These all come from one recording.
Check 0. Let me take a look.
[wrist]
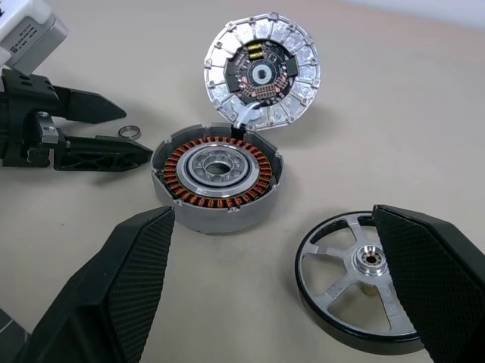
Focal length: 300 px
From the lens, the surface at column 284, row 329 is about 16.2 centimeters away.
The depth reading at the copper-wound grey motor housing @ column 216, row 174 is 21.0 centimeters.
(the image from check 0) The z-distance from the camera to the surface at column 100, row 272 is 6.0 centimeters.
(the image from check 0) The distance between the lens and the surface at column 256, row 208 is 19.3 centimeters.
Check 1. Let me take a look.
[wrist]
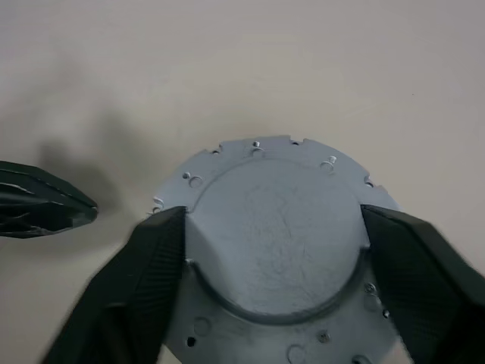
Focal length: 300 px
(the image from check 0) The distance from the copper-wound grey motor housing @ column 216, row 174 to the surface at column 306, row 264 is 8.4 centimeters.
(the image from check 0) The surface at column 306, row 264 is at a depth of 18.6 centimeters.
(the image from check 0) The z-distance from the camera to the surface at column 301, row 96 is 23.8 centimeters.
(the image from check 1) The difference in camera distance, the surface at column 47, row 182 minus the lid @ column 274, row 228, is 4.1 centimeters.
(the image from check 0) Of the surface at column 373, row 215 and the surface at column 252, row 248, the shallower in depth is the surface at column 373, row 215.
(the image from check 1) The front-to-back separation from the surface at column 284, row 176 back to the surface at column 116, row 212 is 5.9 centimeters.
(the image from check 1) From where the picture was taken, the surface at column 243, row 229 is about 9.3 centimeters away.
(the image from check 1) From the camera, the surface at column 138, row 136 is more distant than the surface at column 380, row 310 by 11.3 centimeters.
